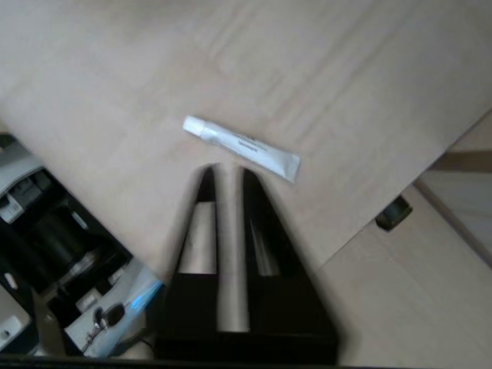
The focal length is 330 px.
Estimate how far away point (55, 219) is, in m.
0.800
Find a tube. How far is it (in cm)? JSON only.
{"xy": [243, 147], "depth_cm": 20.4}
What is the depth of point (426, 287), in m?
0.981
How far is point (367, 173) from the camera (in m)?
0.206
